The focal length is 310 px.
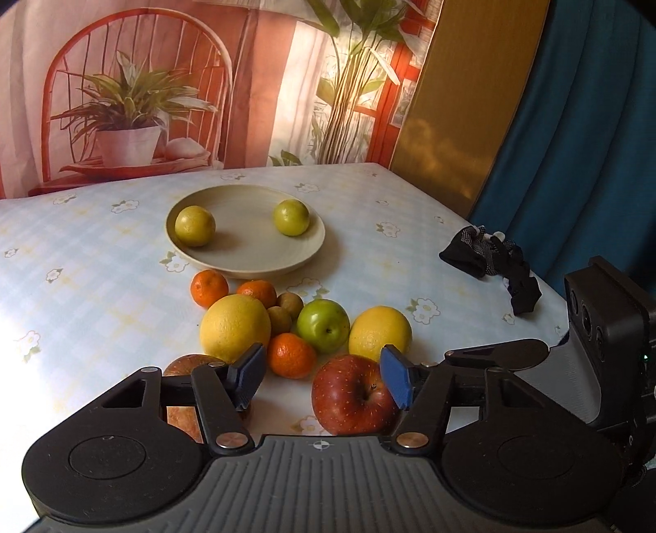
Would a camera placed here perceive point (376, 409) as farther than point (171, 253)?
No

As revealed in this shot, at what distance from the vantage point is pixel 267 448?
5.8 centimetres

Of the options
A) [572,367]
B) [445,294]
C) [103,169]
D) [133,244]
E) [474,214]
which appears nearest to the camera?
[572,367]

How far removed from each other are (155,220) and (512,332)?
1.636 feet

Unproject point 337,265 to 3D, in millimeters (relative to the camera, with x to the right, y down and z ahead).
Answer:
(19, -15, 373)

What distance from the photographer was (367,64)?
616 mm

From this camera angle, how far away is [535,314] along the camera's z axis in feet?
1.276

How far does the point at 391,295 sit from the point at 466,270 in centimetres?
15.7

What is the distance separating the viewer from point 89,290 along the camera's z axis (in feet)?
0.830

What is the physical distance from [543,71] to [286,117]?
749 millimetres

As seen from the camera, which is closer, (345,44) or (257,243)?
(257,243)

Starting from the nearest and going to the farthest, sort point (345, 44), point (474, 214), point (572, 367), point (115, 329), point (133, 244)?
1. point (572, 367)
2. point (115, 329)
3. point (133, 244)
4. point (345, 44)
5. point (474, 214)

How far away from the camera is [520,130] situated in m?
0.678

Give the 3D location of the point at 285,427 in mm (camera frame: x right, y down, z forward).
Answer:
(-27, 111, 209)

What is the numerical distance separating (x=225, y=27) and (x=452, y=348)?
0.652 metres

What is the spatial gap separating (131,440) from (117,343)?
218 millimetres

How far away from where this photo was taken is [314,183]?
0.545m

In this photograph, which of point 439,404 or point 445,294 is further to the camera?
point 445,294

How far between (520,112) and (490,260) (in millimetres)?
602

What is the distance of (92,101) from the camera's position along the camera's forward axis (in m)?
0.384

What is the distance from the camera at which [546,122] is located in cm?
58.1

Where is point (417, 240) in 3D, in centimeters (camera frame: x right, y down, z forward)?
(15.0, -5.9, 46.5)

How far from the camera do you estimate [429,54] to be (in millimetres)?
639
